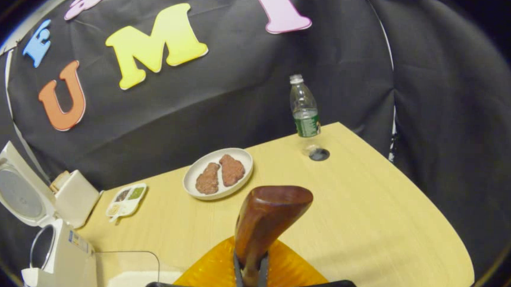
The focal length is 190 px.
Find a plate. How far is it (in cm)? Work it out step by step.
Position in the image: (239, 154)
Opposite edges: (183, 187), (252, 161)
Apparent size = √((252 - 183)² + (187 - 161)²) = 74 px
Actual size ≈ 20.1 cm
Distance = focal length · actual size / apparent size = 190 · 20.1 / 74 = 51.6 cm
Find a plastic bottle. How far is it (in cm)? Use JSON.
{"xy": [300, 97], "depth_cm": 39.3}
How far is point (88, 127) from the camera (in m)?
0.583
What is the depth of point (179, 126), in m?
0.643
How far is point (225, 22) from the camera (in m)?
0.485
